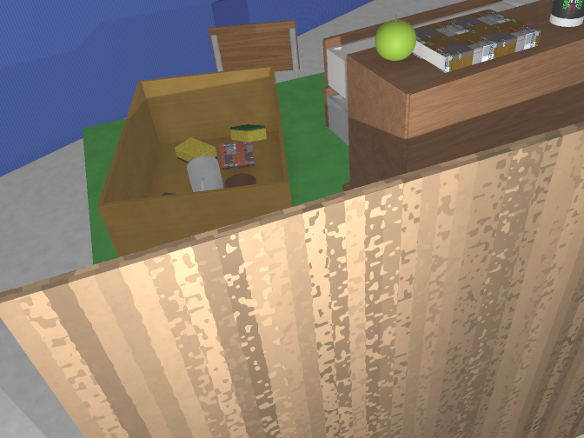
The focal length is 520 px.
Input: Estimate the camera's range to the box @ x=236, y=155.
Output: 152.3 cm
Input: Estimate the camera's range to the sponge @ x=248, y=133.
Output: 146.9 cm
Input: Estimate the camera's range to the book @ x=473, y=39.
Output: 92.3 cm
Input: Estimate the camera's range to the surface at x=448, y=238.
Output: 86.1 cm
